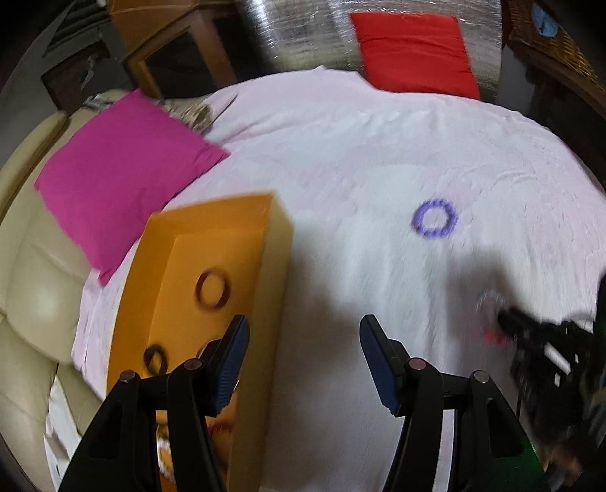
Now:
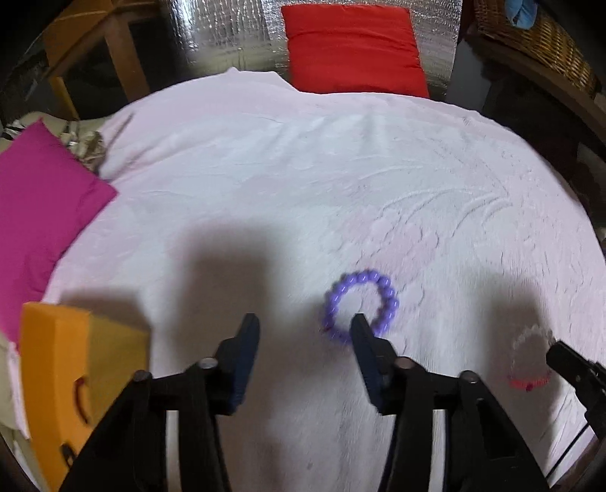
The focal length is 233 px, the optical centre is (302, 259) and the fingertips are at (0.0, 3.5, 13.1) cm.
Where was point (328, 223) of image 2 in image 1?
[413, 174]
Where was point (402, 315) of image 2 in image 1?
[461, 225]
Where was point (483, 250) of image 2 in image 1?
[511, 201]
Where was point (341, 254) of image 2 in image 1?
[423, 190]
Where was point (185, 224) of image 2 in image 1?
[311, 170]
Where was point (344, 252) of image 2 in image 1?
[424, 189]
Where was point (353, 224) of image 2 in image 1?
[429, 175]
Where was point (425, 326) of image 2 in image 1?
[475, 234]
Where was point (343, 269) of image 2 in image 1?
[424, 198]
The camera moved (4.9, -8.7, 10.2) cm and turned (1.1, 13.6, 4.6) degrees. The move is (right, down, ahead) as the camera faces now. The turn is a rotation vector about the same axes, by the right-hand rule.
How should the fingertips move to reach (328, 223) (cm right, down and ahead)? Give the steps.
Same point in image 1: (413, 174)
Lens distortion: too large to triangulate
Depth by eye ≈ 20.2 cm
Right of the camera = (x - centre x) · depth / focal length = (328 - 302) · 20.2 / 233 = 2.3 cm
Down from the camera = (y - centre y) · depth / focal length = (223 - 259) · 20.2 / 233 = -3.1 cm
Offset = (right, down, depth) - fingertips = (2.3, -3.1, 20.2) - (0.0, 3.5, 13.1) = (2.3, -6.6, 7.1) cm
Between the fingers? no
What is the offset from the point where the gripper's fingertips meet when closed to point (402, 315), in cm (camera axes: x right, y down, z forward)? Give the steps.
Same point in image 1: (461, 225)
Lens distortion: too large to triangulate
Depth by eye ≈ 15.5 cm
Right of the camera ≈ 7.2 cm
Down from the camera ≈ 4.1 cm
Offset = (right, down, depth) - fingertips = (7.2, 4.1, 15.5) - (0.0, 3.5, 13.1) = (7.2, 0.6, 2.4) cm
Between the fingers? no
